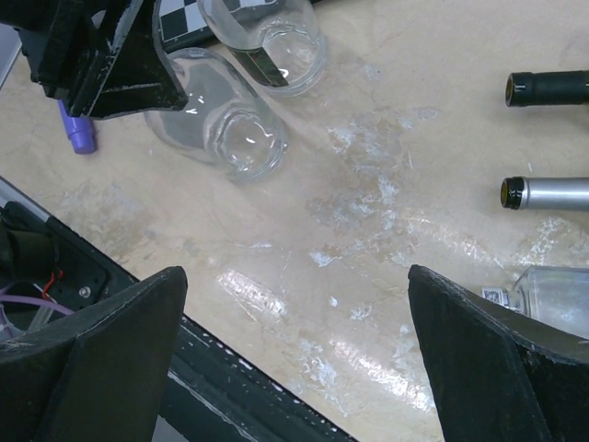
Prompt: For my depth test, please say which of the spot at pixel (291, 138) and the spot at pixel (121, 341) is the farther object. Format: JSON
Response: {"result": "spot at pixel (291, 138)"}

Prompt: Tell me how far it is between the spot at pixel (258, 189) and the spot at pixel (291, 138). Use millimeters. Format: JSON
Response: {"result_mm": 70}

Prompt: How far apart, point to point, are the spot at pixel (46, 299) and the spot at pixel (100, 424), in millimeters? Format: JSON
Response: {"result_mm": 491}

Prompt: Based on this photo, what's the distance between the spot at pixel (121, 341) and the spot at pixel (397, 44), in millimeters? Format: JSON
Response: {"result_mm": 431}

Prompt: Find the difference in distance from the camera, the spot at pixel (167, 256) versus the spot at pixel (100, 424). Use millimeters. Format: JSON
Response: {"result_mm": 392}

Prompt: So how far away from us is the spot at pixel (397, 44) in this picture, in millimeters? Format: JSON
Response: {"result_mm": 438}

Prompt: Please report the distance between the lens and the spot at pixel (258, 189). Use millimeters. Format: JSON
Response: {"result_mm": 466}

